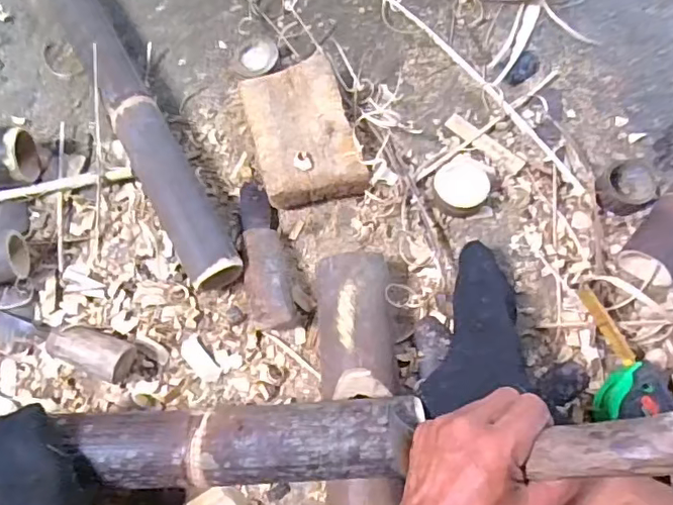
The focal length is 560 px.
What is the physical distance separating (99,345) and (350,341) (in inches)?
9.77

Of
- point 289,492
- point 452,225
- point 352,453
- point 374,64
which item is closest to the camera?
point 352,453

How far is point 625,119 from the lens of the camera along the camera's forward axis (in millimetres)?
696

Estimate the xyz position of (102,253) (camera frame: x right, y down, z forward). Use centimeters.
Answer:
(-26.2, 0.1, 63.3)

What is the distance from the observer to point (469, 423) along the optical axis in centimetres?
37.8

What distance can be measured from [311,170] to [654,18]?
51.1 cm

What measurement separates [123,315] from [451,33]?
0.531 meters

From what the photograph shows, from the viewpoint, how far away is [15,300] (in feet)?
1.950

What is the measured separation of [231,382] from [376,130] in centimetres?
33.6

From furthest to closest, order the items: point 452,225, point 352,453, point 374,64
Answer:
point 374,64 → point 452,225 → point 352,453

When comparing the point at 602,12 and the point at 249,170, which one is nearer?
the point at 249,170

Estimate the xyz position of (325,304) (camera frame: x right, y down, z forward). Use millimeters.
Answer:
(-11, 53, 573)

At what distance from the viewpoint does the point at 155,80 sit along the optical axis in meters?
0.690

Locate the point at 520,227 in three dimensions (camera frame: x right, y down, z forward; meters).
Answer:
(0.213, -0.029, 0.652)

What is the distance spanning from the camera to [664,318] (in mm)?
607

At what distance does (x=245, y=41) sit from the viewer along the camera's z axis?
0.703 m

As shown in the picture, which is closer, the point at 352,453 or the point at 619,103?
the point at 352,453

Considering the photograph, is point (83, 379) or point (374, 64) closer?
point (83, 379)

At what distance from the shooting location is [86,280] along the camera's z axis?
0.621 meters

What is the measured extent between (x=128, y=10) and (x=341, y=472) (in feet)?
2.011

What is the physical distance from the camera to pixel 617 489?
41.3 cm

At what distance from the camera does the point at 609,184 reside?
0.661m

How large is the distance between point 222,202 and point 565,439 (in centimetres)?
43.8
